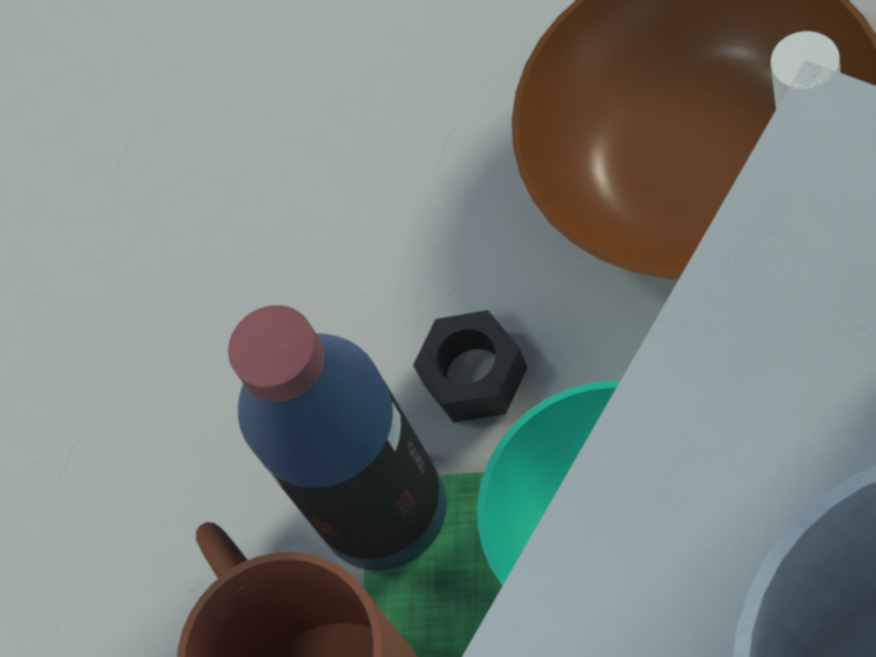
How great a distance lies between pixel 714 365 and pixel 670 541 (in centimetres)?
4.6

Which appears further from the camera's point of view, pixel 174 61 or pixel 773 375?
pixel 174 61

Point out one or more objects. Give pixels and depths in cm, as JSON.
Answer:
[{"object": "bottle", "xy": [335, 440], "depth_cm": 69.2}, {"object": "nut", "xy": [459, 341], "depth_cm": 82.2}]

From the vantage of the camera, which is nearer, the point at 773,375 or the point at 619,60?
the point at 773,375

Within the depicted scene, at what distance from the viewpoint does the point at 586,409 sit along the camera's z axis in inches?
30.90

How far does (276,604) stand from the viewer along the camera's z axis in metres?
0.756

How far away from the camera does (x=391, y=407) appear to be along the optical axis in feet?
2.361

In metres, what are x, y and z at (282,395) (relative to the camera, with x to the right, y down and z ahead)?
(-0.052, 0.023, 0.669)

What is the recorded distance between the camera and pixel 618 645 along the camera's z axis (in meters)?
0.464

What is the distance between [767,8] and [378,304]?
0.681 feet

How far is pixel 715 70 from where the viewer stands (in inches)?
33.79

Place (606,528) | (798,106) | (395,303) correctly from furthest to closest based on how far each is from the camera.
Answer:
(395,303)
(798,106)
(606,528)

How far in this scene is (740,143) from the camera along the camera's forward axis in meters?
0.841

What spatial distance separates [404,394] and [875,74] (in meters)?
0.232

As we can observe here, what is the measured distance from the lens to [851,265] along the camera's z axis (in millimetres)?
492

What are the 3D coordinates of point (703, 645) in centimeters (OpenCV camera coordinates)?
(6.1, 7.3, 45.9)

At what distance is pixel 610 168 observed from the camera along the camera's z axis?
2.784 ft

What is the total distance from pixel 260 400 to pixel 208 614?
92 mm
